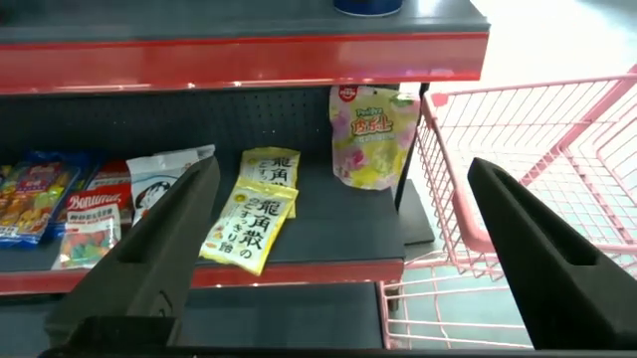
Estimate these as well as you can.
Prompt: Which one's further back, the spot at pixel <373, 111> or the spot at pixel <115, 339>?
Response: spot at pixel <373, 111>

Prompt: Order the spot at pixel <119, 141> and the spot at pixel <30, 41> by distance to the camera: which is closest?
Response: spot at pixel <30, 41>

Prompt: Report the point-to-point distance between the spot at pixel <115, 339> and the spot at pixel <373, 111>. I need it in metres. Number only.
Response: 0.585

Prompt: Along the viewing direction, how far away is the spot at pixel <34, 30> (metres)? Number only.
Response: 0.275

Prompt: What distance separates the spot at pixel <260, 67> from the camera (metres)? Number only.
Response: 0.276

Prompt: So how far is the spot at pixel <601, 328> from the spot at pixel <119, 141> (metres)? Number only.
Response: 0.839

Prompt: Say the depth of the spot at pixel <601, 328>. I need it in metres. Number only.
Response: 0.066

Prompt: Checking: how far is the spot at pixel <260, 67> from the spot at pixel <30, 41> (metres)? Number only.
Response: 0.186

